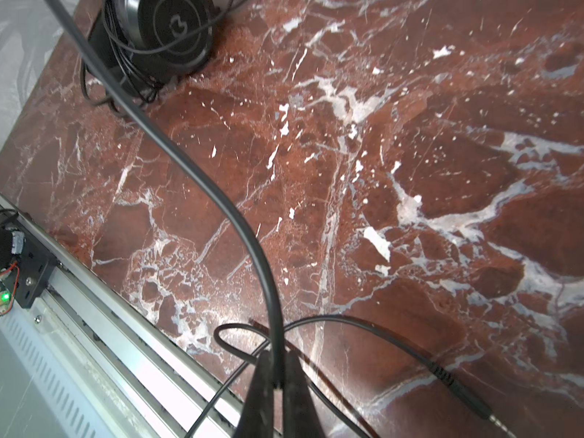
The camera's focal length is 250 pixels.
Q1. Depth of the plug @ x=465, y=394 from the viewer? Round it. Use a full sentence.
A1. The scene depth at the plug @ x=465, y=394 is 0.15 meters.

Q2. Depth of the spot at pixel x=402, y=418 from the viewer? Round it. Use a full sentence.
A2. The scene depth at the spot at pixel x=402, y=418 is 0.16 meters.

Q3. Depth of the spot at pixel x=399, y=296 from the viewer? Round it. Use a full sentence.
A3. The scene depth at the spot at pixel x=399, y=296 is 0.18 meters.

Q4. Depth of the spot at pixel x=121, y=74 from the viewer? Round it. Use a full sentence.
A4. The scene depth at the spot at pixel x=121, y=74 is 0.31 meters.

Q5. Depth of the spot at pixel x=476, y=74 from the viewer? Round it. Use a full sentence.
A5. The scene depth at the spot at pixel x=476, y=74 is 0.20 meters.

